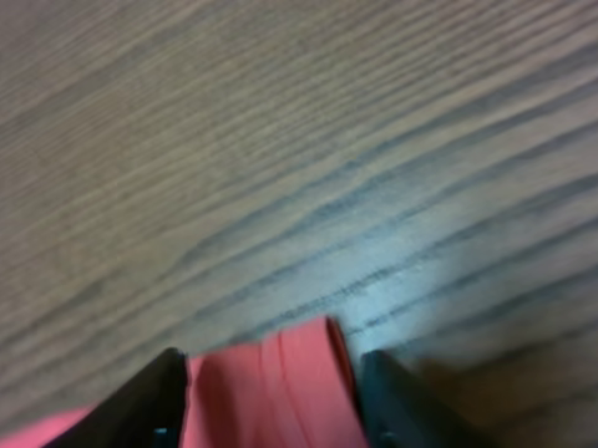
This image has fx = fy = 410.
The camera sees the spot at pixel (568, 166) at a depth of 4.0 inches.
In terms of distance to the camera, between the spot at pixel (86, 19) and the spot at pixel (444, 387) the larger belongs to the spot at pixel (86, 19).
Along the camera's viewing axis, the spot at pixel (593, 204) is 3.9 inches out.
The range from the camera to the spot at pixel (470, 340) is 3.9 inches.
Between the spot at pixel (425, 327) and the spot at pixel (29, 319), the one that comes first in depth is the spot at pixel (425, 327).
